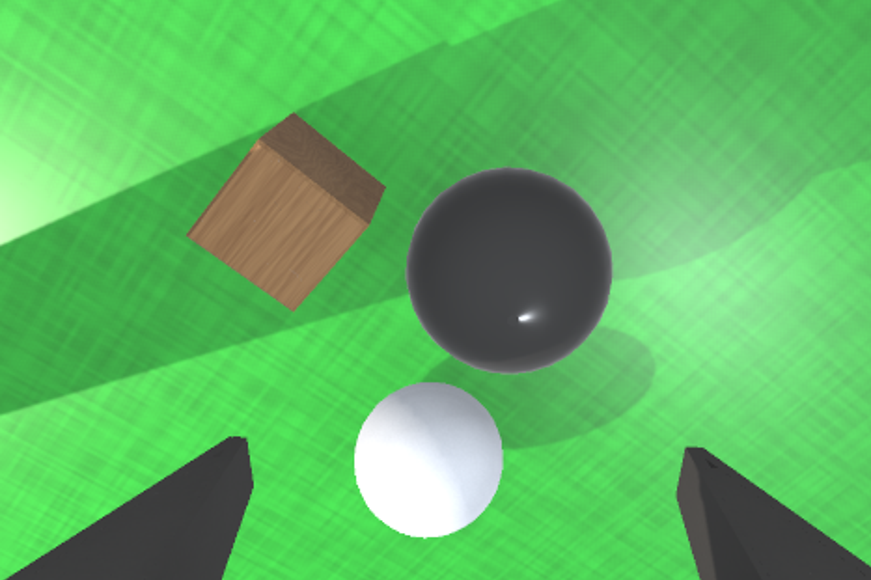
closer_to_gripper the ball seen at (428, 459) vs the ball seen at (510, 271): The ball seen at (510, 271)
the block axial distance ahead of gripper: 7.2 cm
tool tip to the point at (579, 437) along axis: 11.2 cm
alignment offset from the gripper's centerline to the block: Left: 5.5 cm, then up: 3.4 cm
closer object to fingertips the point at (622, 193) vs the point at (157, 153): The point at (622, 193)
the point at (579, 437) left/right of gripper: Right
